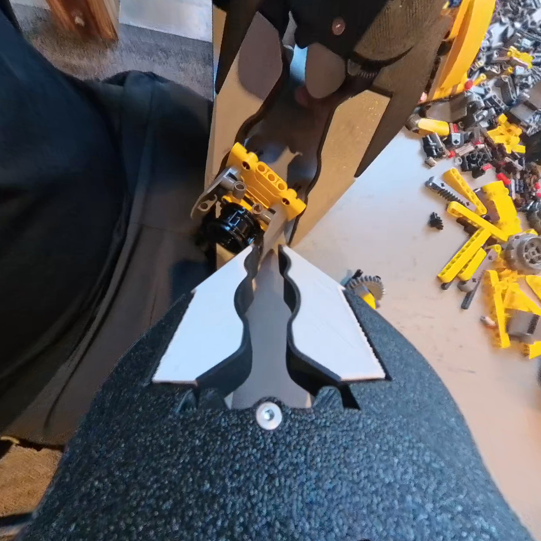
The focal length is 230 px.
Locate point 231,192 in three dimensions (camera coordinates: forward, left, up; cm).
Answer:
(14.6, 2.5, 5.0)

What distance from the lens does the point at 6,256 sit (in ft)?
0.467

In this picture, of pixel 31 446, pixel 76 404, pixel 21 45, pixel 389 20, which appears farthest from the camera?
pixel 31 446

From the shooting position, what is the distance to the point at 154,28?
3.000 feet

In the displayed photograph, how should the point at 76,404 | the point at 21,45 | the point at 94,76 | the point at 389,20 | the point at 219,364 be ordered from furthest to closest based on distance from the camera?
the point at 94,76 > the point at 76,404 > the point at 21,45 > the point at 389,20 > the point at 219,364

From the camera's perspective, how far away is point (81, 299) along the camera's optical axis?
0.196 m

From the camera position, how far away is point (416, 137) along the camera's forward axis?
22.8 centimetres

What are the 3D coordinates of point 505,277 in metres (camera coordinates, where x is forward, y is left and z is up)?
(0.213, -0.221, -0.007)

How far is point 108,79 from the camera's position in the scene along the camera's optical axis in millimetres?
308

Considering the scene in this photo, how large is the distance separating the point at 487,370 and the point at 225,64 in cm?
30.7

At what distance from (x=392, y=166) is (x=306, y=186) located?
9.4cm

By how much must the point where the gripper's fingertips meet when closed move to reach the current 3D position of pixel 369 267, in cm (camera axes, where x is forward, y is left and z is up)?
(4.0, -8.5, -1.2)

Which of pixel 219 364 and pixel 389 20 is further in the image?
pixel 389 20

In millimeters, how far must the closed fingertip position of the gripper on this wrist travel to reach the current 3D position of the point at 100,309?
173

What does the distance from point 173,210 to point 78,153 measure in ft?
0.308

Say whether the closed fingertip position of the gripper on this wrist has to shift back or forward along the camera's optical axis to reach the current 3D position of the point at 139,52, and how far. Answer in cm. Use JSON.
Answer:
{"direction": "forward", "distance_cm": 73.2}

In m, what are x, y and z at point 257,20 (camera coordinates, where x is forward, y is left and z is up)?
(0.111, 0.007, 0.122)

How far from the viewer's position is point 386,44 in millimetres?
104

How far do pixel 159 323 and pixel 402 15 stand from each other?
16.3 centimetres

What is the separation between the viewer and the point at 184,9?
3.148 ft

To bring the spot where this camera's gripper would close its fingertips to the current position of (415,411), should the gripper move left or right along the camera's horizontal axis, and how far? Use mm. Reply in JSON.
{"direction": "right", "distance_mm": 36}

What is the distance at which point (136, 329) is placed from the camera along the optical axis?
0.222m

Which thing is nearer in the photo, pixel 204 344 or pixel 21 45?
pixel 204 344

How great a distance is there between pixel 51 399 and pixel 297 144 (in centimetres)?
30.5

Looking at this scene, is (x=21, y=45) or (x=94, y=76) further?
(x=94, y=76)

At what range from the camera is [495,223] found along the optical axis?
232 mm

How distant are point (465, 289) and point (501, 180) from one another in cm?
13.8
